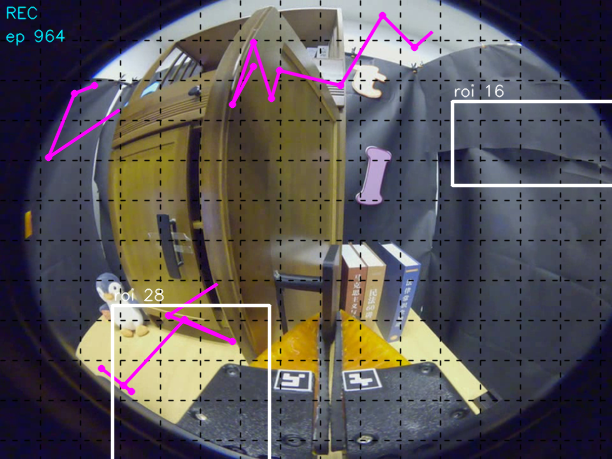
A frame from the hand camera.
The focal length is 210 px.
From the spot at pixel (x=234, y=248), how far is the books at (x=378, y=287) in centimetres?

38.9 cm

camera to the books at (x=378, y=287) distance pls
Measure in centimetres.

41.0 cm

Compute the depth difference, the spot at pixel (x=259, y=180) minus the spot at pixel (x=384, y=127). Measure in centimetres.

-71.5 cm

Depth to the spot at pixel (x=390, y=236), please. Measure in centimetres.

98.2 cm

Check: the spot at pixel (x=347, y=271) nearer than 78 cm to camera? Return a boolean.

True

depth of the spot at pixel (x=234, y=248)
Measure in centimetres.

10.2 cm

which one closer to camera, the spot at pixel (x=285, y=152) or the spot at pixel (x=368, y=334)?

The spot at pixel (x=368, y=334)

